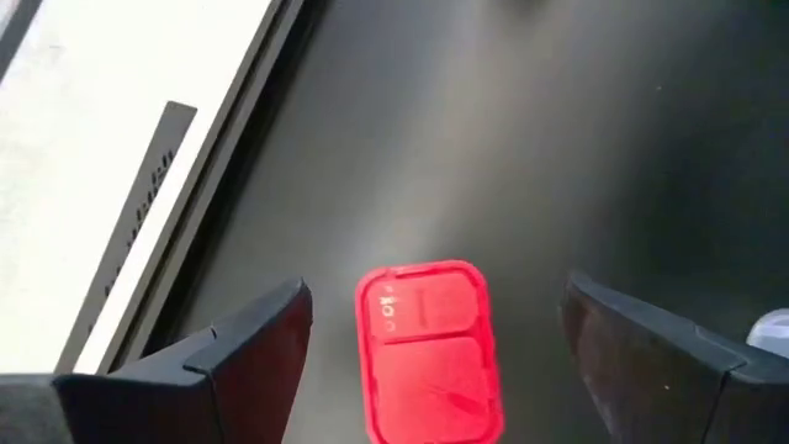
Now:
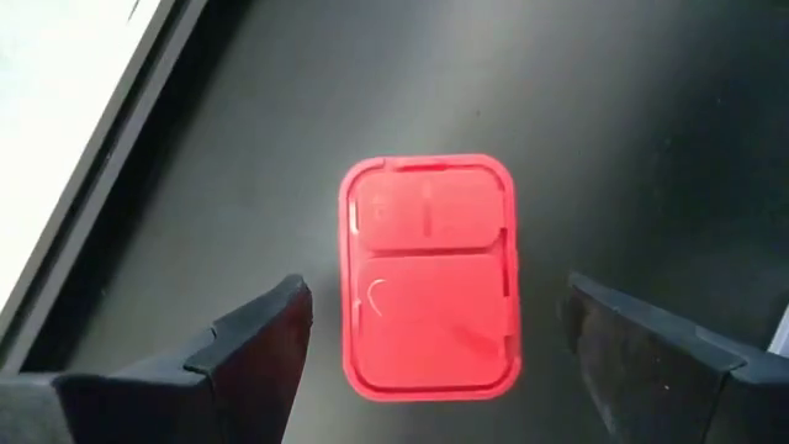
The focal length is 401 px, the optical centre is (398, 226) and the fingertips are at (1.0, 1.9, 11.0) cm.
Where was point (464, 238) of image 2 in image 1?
[450, 325]
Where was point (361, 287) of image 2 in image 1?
[377, 370]
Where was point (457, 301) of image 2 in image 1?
[449, 375]
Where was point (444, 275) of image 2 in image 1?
[438, 355]
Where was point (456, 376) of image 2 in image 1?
[454, 434]
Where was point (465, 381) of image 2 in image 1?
[460, 437]
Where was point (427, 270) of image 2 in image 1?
[425, 352]
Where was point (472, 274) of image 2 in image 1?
[458, 352]
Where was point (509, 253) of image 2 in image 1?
[486, 335]
